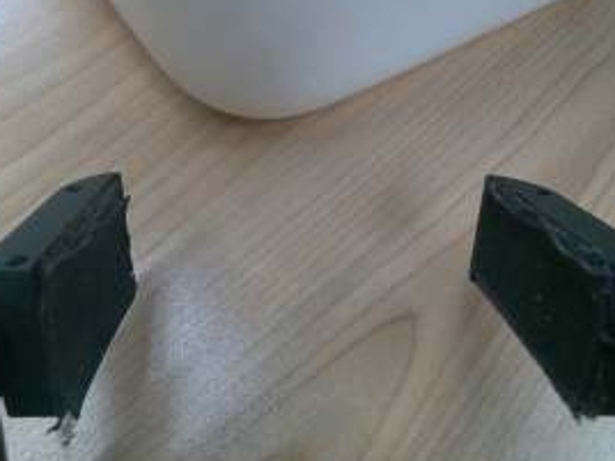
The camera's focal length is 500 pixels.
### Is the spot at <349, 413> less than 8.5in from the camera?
yep

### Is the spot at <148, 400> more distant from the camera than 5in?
nope

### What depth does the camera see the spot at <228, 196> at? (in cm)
12.5cm, roughly.

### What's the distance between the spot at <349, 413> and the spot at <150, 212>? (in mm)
Close to 65mm.

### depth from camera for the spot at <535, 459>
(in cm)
Estimated at 10.6cm.

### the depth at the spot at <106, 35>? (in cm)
The spot at <106, 35> sits about 14.4cm away.

